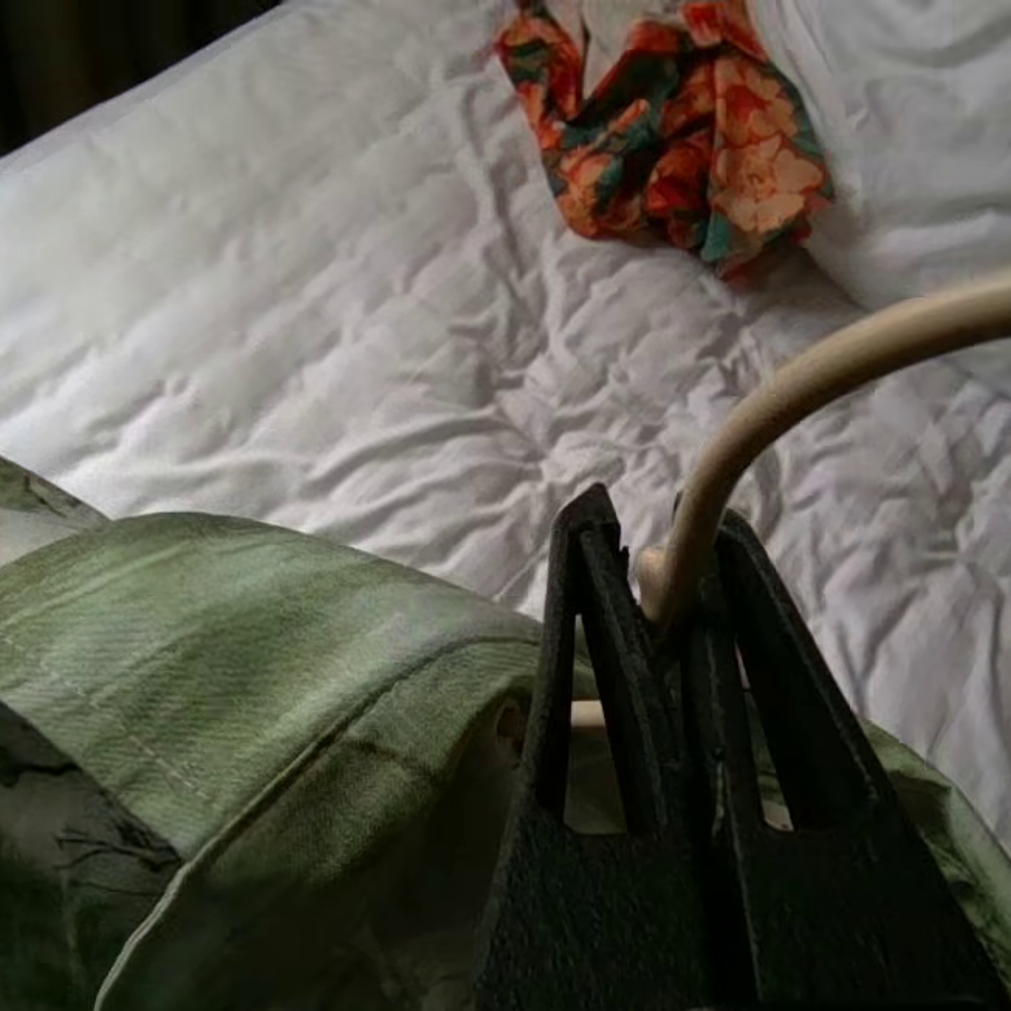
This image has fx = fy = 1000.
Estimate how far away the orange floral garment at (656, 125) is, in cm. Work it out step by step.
Physical span ≈ 22.8 cm
Edge pixels: (547, 169), (781, 76)
Span in the image = √((781 - 547)² + (169 - 76)²) = 252 px
Depth = focal length × physical span / span in the image = 1000 × 22.8 / 252 = 90.5 cm
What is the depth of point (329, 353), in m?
0.81
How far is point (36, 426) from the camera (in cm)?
72.7
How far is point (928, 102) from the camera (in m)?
0.83
